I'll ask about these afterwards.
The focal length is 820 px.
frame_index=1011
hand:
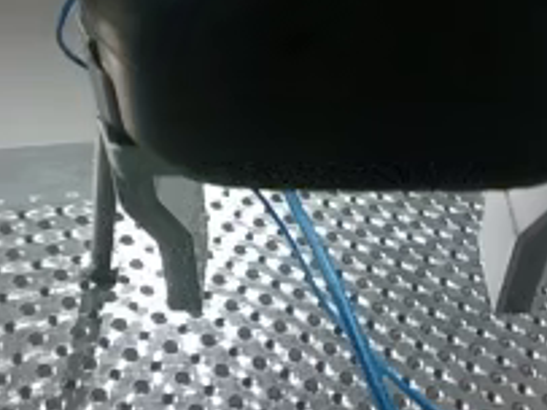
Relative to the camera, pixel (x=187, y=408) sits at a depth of 37 cm.
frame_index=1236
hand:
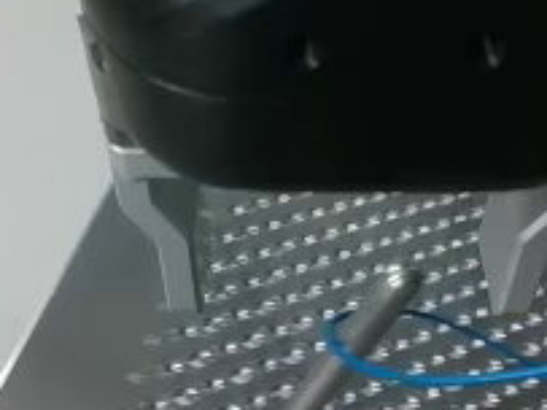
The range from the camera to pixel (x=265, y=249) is 42 cm.
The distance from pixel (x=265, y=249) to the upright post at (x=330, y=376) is 15 cm.
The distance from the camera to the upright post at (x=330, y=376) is 27 cm.
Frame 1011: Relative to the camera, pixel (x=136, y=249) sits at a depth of 45 cm.
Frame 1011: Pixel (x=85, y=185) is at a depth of 48 cm.
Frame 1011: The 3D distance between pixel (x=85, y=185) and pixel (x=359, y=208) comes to 17 cm.
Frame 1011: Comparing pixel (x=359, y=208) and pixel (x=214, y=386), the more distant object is pixel (x=359, y=208).
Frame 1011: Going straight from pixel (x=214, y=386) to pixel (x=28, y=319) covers 10 cm.
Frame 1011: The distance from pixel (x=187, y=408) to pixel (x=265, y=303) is 8 cm.
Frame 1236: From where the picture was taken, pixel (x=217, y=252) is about 41 cm away.
